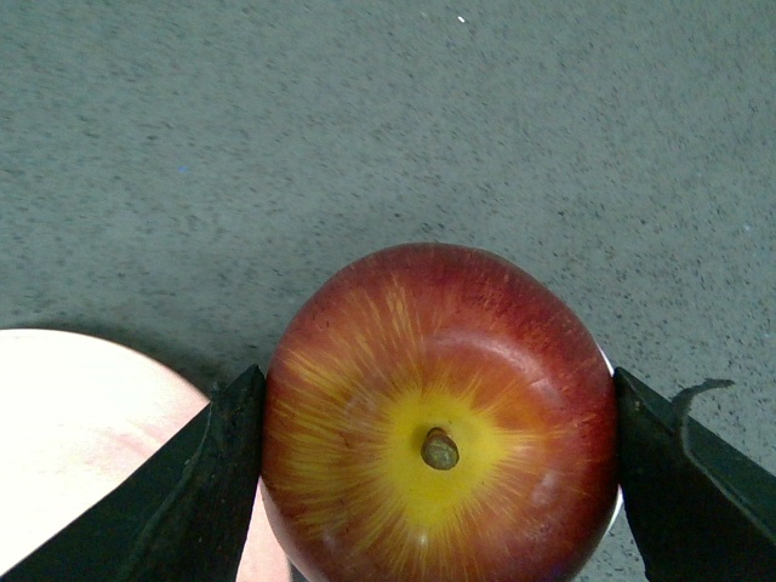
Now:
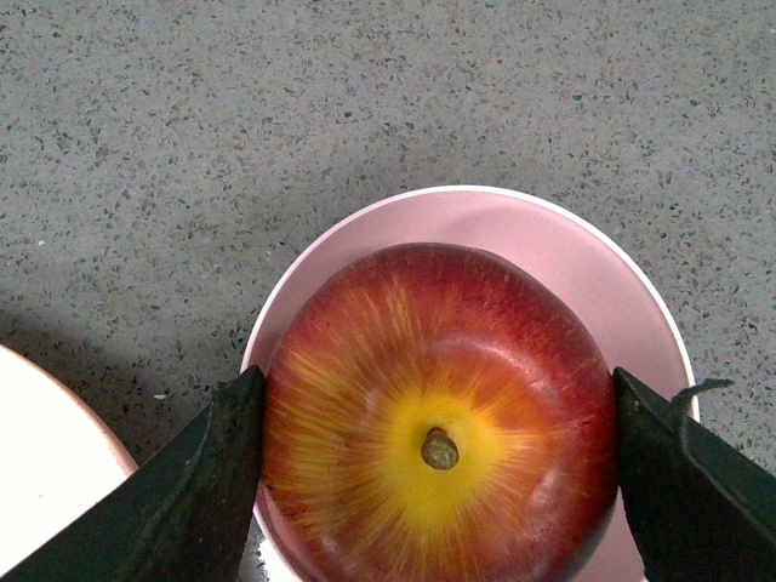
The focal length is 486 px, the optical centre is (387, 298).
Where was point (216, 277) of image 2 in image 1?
hidden
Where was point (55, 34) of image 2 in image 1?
[191, 144]
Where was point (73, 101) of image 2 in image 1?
[201, 192]
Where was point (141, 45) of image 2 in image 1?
[251, 155]
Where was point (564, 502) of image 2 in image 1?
moved
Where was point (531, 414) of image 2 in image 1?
moved
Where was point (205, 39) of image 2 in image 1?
[297, 153]
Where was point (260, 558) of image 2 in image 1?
hidden
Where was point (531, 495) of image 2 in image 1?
moved
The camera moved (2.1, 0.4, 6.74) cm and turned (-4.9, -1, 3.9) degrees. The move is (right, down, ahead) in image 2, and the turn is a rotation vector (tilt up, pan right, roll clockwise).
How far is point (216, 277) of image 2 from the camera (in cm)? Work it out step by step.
Match in image 1: hidden, so can't triangulate
Depth by eye ≈ 16.7 cm
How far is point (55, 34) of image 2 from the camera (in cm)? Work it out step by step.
Match in image 1: (191, 144)
Lens distortion: small
Without the rotation = (191, 144) rotated by (4.9, 1, -3.9) degrees = (183, 112)
Disparity in x = 183 - 55 = 128 px
Pixels from centre = 183 - 387 = -204 px
Depth = (focal length · move right - pixels from centre · move ahead) / disparity = (486 · 2.1 - (-204) · 6.74) / 128 = (1020.6 - (-1374.96)) / 128 = 2395.56 / 128 = 18.7 cm
